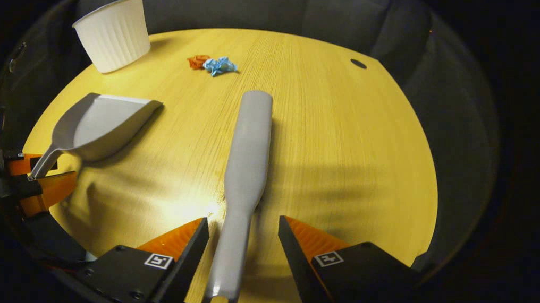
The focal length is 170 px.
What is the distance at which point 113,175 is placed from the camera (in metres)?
0.158

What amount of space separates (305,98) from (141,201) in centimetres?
29.9

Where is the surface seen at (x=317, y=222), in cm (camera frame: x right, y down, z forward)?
(5.7, 9.2, 17.6)

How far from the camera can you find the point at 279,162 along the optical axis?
20.8 cm

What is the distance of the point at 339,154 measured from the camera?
0.227m

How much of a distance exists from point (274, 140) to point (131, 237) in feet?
0.771

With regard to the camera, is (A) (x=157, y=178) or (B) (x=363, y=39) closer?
(A) (x=157, y=178)

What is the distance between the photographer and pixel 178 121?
0.217m

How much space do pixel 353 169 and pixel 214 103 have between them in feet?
0.764

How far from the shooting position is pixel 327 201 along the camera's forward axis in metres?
0.190

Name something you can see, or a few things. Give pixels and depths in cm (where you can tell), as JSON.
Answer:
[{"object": "broom", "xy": [244, 164]}, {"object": "bench", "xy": [327, 127], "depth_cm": 24.9}]

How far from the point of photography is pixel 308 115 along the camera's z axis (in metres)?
0.254

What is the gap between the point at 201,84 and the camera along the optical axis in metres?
0.263

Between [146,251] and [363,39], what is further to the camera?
[363,39]

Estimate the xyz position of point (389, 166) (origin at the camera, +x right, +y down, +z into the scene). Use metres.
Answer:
(0.200, 0.029, 0.231)

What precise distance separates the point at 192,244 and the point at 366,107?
360 millimetres

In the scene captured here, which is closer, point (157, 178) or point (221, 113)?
point (157, 178)

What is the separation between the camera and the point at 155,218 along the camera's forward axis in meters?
0.146
